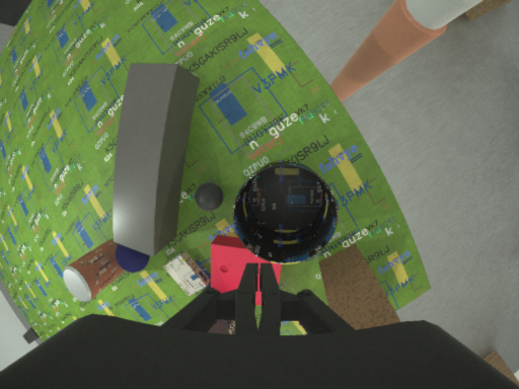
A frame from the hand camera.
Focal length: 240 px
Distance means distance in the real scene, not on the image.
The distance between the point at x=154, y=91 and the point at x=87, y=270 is 0.276m.
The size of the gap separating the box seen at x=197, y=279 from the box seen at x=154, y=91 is 0.025m.
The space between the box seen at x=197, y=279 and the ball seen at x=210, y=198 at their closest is 0.090m.
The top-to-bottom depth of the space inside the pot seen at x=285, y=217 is 0.086m.
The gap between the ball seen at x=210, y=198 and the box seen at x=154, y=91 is 0.031m.
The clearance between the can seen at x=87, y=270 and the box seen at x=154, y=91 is 0.065m.
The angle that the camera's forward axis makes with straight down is 14 degrees.
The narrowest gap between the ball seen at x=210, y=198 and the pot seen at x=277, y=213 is 0.031m.
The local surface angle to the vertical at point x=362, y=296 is 0 degrees.
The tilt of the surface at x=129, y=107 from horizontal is 0 degrees.
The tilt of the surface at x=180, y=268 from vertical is 90 degrees.
